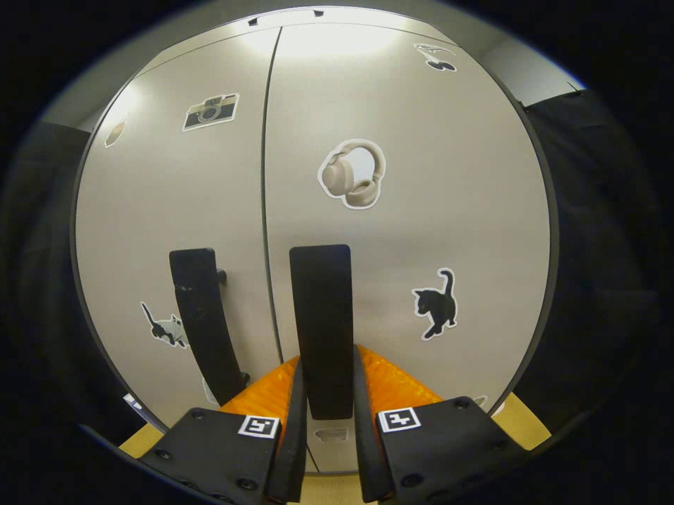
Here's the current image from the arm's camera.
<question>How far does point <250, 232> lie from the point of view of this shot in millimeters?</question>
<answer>158 mm</answer>
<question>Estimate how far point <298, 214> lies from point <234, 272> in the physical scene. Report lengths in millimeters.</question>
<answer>70 mm</answer>
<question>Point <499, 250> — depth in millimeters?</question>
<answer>157 mm</answer>
